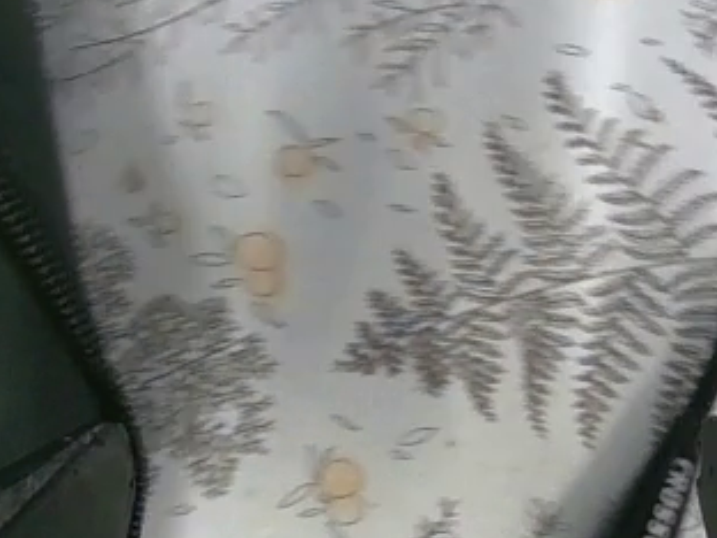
depth to the spot at (258, 150)	0.25 m.
3D dist the spot at (26, 260) to the spot at (258, 150)	0.06 m.
the spot at (403, 479) camera range	0.24 m.
depth reading for the spot at (387, 435)	0.24 m.
